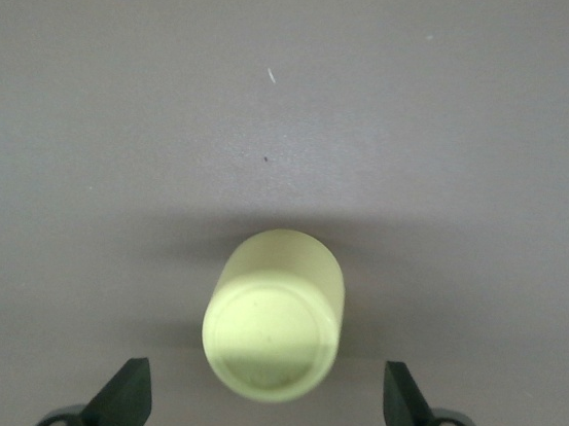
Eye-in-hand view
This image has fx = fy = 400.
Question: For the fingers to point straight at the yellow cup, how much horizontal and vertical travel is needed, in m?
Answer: 0.000 to the left, then 0.017 up

